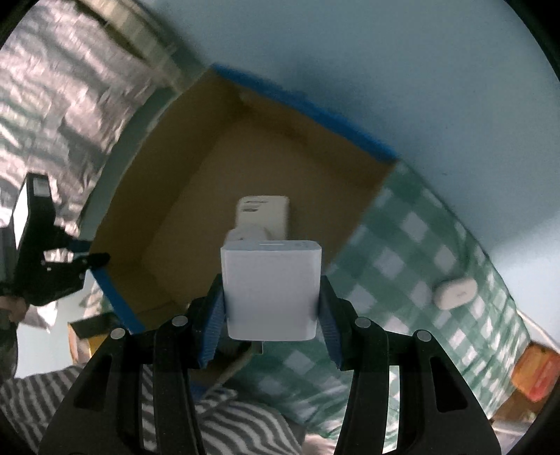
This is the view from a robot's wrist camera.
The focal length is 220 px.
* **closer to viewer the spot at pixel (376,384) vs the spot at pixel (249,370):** the spot at pixel (376,384)
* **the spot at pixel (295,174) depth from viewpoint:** 26.8 centimeters
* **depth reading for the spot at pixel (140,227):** 26.5 centimeters
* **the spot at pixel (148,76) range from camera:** 33.7 centimeters
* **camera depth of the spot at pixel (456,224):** 22.0 centimeters
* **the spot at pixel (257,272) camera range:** 10.1 centimeters
